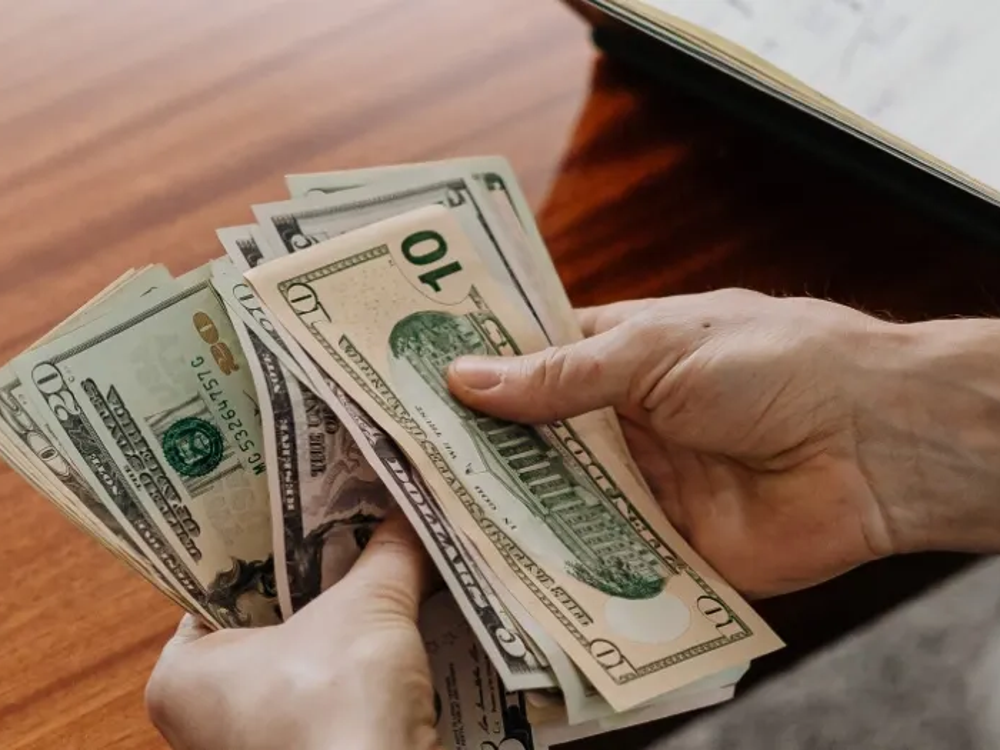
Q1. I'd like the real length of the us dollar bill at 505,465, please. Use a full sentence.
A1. Judging from the image, the us dollar bill at 505,465 is about 157 mm long.

